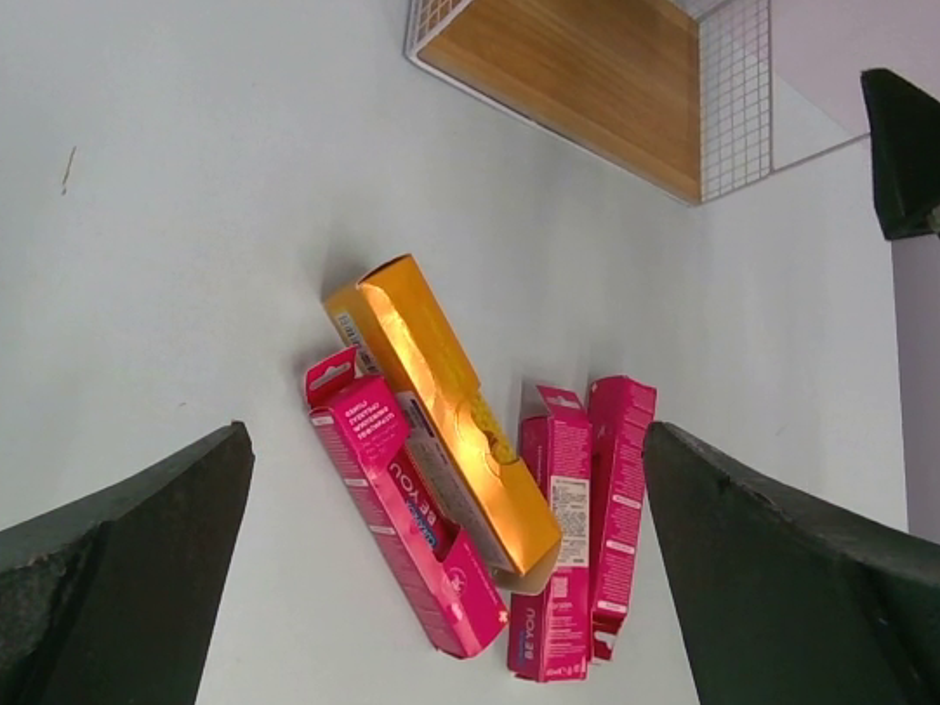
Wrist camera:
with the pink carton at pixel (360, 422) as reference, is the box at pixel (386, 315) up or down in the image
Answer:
up
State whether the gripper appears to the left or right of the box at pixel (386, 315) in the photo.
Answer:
right
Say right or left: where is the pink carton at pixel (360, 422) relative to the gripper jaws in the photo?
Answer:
left
